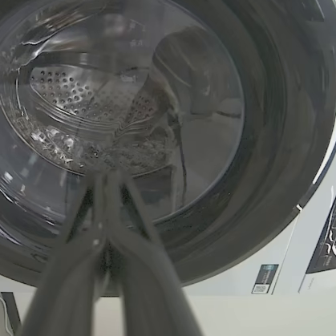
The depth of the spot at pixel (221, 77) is 416 mm.
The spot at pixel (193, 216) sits 500 mm from the camera.
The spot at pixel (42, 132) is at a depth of 478 mm.
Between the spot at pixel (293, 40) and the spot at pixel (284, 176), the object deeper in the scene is the spot at pixel (284, 176).
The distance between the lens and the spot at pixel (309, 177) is 451 mm.
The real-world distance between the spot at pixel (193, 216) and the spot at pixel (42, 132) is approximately 215 mm.
